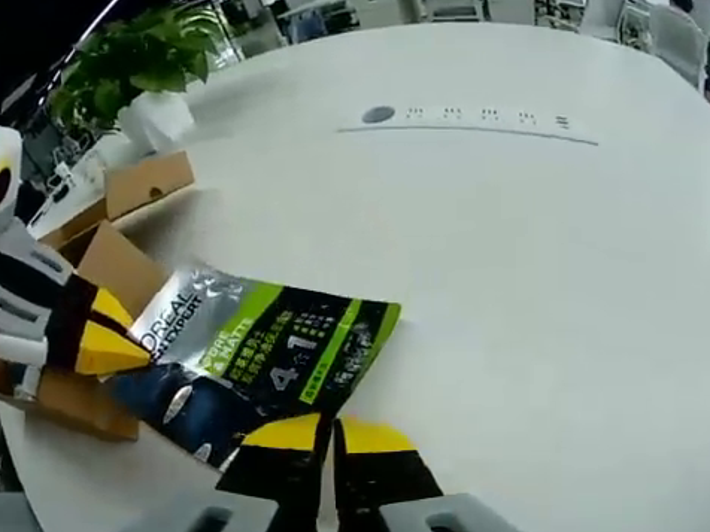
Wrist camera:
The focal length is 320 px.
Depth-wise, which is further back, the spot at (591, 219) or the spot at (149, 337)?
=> The spot at (591, 219)
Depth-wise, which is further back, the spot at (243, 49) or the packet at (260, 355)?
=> The spot at (243, 49)
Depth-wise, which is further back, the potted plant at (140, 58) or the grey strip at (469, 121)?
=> The potted plant
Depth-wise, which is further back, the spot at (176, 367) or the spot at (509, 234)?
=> The spot at (509, 234)
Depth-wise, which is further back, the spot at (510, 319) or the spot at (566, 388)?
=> The spot at (510, 319)
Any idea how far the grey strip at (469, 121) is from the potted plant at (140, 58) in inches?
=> 21.3 inches
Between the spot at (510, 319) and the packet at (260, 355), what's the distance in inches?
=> 5.4 inches
